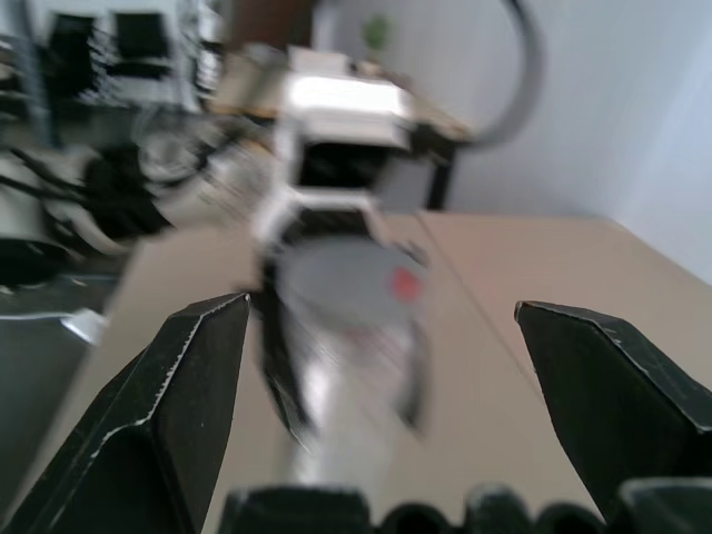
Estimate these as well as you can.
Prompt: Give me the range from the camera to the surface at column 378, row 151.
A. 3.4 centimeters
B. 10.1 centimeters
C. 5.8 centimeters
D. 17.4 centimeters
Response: D

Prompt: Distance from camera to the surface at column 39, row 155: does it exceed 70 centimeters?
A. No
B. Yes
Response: A

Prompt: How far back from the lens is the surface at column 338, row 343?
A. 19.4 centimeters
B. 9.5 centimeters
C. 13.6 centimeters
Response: C

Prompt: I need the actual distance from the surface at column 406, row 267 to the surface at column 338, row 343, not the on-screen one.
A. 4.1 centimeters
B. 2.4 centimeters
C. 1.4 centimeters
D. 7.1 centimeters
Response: A

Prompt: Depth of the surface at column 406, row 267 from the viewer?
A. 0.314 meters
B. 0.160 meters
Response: B

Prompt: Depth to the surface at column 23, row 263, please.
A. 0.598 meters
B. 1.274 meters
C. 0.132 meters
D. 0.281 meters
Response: D

